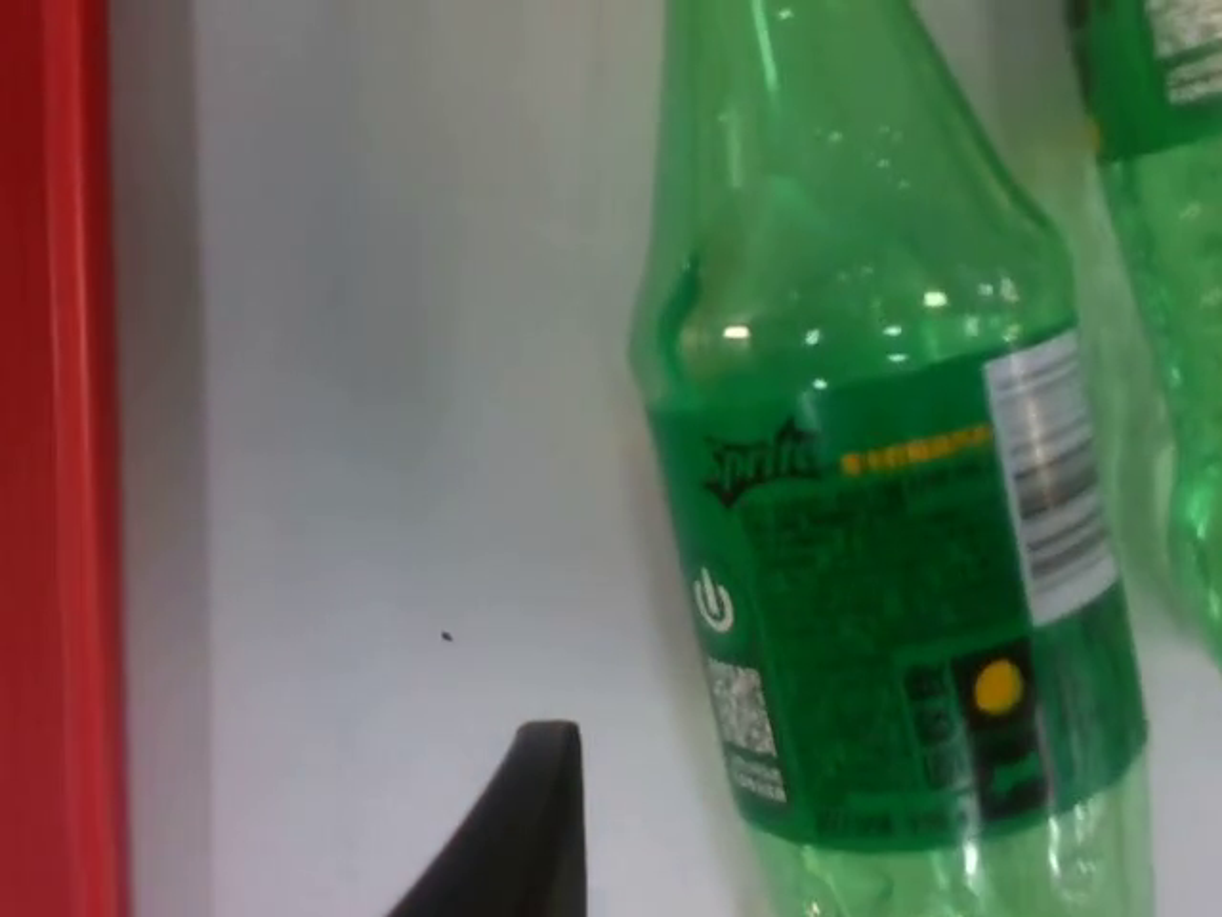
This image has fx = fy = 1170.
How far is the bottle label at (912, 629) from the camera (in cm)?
14.3
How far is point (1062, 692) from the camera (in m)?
0.141
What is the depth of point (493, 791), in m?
0.100
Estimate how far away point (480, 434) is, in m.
0.184
